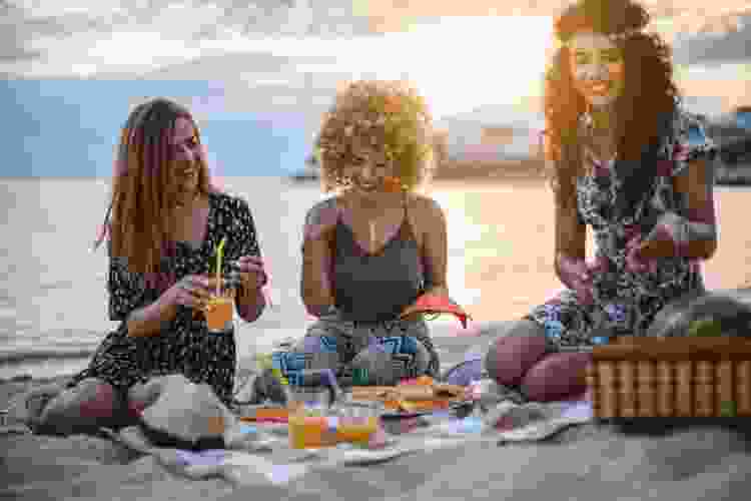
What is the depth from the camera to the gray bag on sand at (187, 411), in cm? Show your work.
Edges: (139, 419), (236, 419)
Real span parallel to the image plane ≈ 27.9 cm
Span in the image = 236 − 139 = 97 px
Focal length ≈ 1120 px
Depth = focal length × real span / span in the image = 1120 × 27.9 / 97 = 322.1 cm
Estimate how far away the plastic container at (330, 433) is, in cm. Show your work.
Edges: (288, 431), (383, 431)
Real span parallel to the image plane ≈ 26.9 cm
Span in the image = 383 − 288 = 95 px
Depth = focal length × real span / span in the image = 1120 × 26.9 / 95 = 317.1 cm
